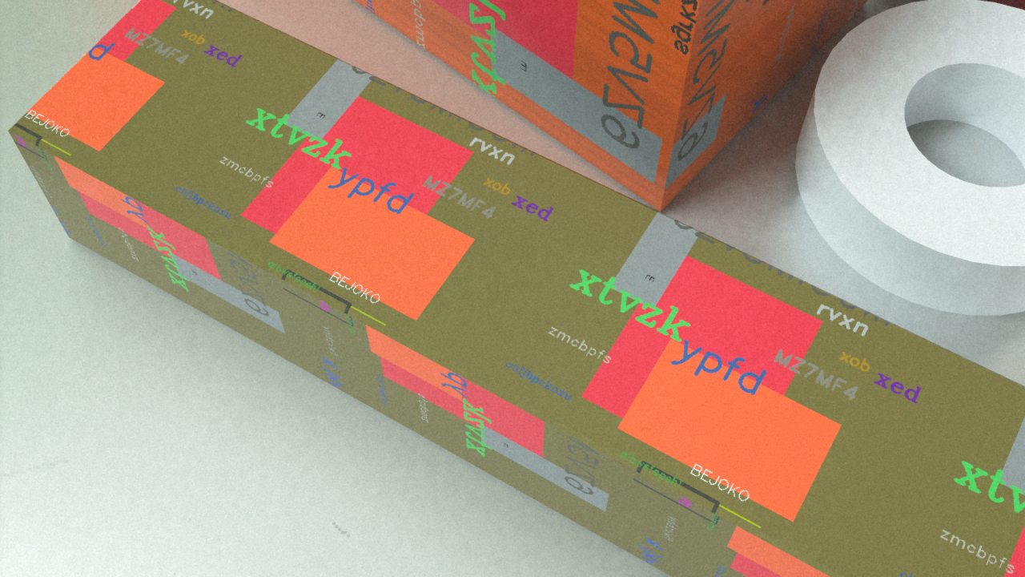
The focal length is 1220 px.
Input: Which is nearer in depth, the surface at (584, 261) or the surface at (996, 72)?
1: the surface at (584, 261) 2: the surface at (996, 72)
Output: 1
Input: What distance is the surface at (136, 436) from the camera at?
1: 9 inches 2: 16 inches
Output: 1
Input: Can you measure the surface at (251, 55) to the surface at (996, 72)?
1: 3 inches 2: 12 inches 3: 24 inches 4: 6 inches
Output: 4
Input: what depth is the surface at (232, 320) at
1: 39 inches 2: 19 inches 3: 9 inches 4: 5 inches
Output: 3
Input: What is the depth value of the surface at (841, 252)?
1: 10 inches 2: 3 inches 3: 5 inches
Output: 1
